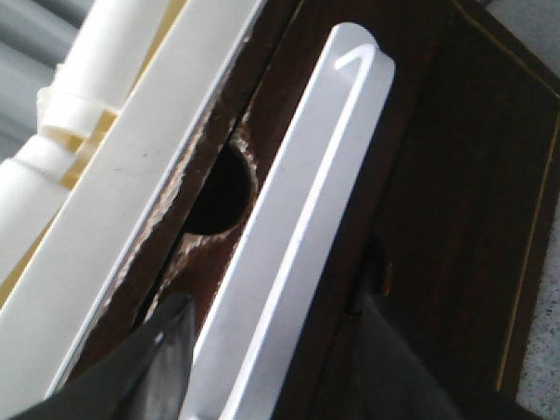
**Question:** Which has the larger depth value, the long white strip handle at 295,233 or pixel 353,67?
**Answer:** Pixel 353,67.

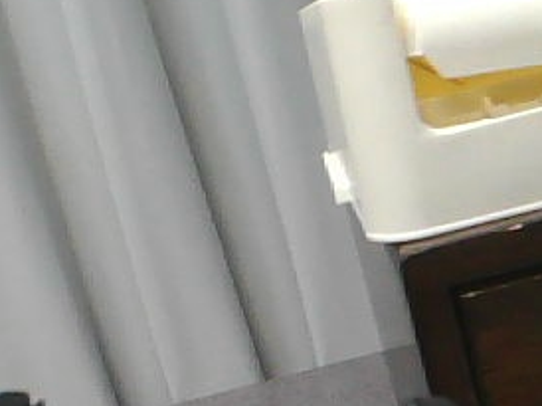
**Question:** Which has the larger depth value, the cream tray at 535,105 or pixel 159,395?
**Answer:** Pixel 159,395.

